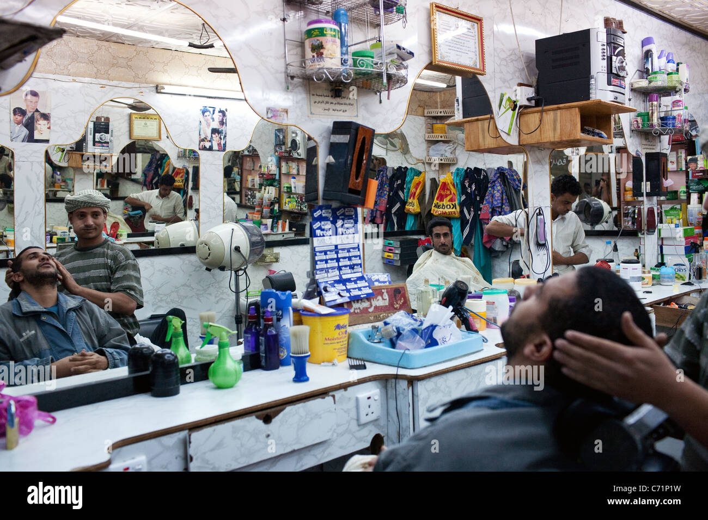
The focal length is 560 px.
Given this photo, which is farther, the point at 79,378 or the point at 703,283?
the point at 703,283

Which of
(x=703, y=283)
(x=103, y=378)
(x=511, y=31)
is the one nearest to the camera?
(x=103, y=378)

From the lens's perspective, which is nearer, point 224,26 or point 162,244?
point 224,26

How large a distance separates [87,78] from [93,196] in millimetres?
646

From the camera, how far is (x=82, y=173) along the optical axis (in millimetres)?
2732

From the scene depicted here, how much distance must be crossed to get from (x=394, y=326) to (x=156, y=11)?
1851 millimetres

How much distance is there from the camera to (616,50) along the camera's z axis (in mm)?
3605

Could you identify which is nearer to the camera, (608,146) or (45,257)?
(45,257)

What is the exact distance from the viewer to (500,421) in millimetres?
1136

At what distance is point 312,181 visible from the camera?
2824mm

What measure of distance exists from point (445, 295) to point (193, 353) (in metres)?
1.30

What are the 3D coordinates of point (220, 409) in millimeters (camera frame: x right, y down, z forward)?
(-436, 491, 1832)

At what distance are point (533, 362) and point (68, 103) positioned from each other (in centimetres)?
262

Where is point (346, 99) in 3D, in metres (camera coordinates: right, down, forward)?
(-0.04, -0.81, 2.83)

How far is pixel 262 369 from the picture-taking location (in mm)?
2344

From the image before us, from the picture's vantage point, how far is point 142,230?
2.83 metres

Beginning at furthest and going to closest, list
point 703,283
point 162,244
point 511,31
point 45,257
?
point 703,283 → point 511,31 → point 162,244 → point 45,257

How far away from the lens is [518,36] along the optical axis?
374cm

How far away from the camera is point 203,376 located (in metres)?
2.19

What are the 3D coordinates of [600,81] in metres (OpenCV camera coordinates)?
(1.56, -1.13, 3.54)

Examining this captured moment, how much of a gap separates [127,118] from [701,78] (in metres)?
5.68

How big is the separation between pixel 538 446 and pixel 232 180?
242 cm

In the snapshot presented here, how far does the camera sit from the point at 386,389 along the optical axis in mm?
2279
